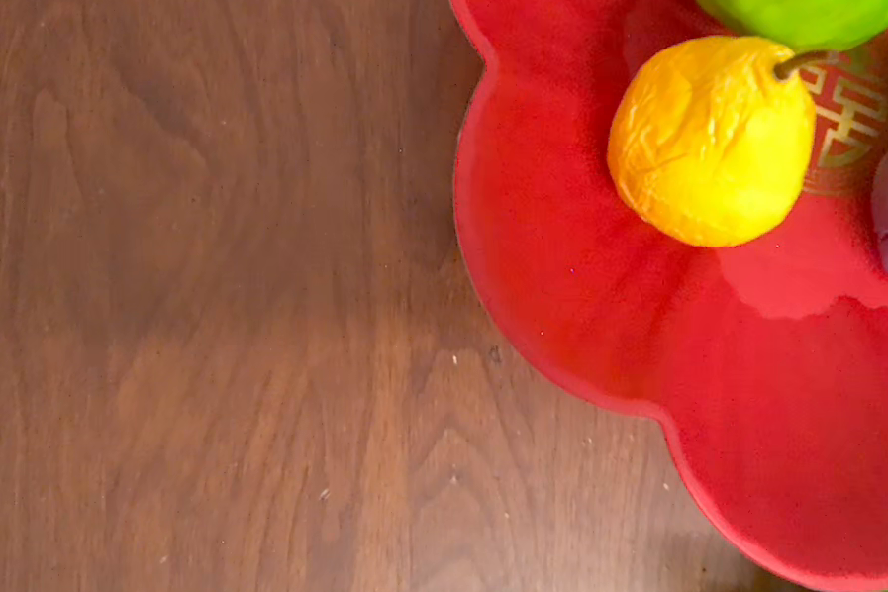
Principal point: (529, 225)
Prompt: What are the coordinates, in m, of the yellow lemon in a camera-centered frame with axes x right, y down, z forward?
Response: (0.047, -0.027, 0.160)

